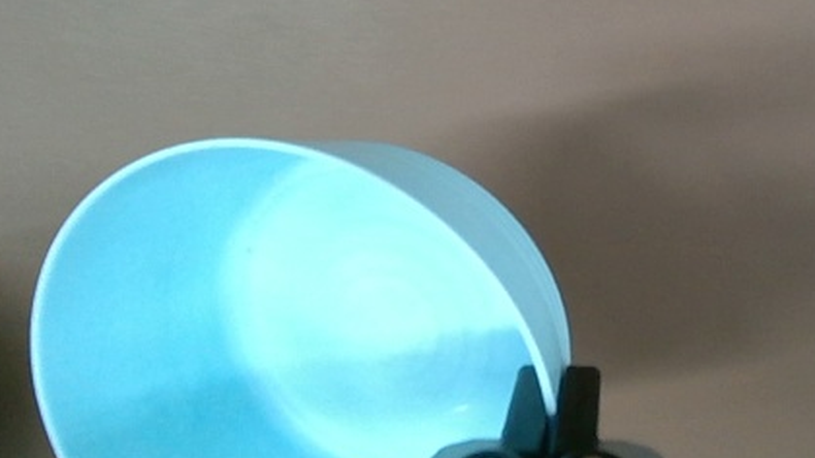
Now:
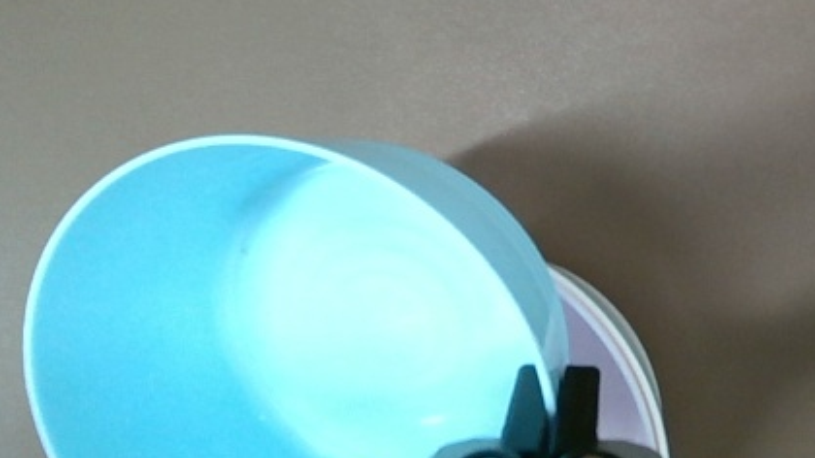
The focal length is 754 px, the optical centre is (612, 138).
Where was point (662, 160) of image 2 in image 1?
out of view
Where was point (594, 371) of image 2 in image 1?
on the gripper
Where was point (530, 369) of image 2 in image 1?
on the gripper
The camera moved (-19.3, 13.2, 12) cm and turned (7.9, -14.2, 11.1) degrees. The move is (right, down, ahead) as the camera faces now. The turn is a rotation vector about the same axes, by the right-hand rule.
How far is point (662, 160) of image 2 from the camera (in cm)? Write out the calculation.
In image 1: out of view, so can't triangulate
Depth by eye ≈ 23.0 cm
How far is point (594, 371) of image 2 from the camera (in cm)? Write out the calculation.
In image 1: it moves with the camera, so can't triangulate
Depth by eye ≈ 15.6 cm
